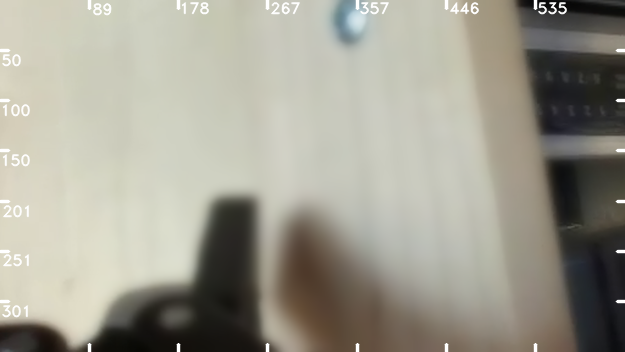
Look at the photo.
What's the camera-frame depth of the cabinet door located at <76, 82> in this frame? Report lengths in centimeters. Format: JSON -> {"estimate_cm": 23.3}
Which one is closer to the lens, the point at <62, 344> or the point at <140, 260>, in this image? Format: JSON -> {"estimate": "point at <62, 344>"}
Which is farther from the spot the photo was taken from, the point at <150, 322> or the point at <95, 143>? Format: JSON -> {"estimate": "point at <95, 143>"}
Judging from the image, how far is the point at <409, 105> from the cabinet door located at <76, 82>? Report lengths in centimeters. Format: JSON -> {"estimate_cm": 11.4}
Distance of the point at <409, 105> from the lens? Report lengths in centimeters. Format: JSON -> {"estimate_cm": 15.0}
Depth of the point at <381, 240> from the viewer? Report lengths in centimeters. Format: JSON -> {"estimate_cm": 15.3}
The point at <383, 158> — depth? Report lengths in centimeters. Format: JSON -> {"estimate_cm": 15.3}
